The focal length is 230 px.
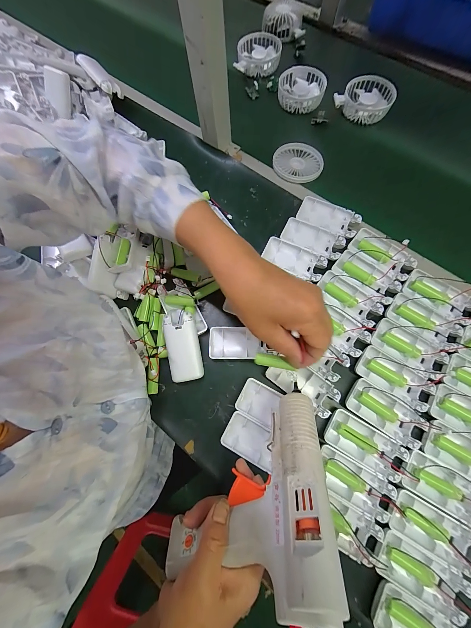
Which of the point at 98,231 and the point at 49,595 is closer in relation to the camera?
the point at 49,595

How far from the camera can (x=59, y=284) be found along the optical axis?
7.87 inches

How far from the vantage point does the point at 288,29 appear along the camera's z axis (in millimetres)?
531

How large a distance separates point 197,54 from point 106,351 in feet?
1.30

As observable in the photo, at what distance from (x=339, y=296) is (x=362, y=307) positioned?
37 millimetres

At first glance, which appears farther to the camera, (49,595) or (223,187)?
(223,187)

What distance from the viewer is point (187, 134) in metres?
0.44

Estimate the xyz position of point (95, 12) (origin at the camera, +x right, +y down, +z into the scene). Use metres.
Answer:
(-0.381, -0.819, 0.636)

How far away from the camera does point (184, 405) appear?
0.33 meters

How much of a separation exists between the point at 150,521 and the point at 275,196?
1051 millimetres

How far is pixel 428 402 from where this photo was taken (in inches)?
11.76

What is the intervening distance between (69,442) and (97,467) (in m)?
0.04

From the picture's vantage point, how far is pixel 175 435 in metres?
0.32

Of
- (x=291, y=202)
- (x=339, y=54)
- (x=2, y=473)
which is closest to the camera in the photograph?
(x=2, y=473)

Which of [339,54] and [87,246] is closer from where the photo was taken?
[87,246]

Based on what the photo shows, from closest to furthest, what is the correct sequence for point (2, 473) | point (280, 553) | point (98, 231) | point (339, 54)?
point (2, 473)
point (280, 553)
point (98, 231)
point (339, 54)

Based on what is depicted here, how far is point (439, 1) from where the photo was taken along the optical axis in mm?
450

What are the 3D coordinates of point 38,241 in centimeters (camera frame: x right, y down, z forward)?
(-18.3, -6.7, 21.8)

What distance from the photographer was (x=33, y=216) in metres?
0.20

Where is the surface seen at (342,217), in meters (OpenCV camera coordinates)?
(0.174, -0.156, 0.381)

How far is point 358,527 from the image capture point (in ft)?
0.91

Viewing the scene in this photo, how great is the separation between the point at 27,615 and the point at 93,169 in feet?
1.10

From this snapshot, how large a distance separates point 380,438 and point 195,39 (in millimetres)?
554
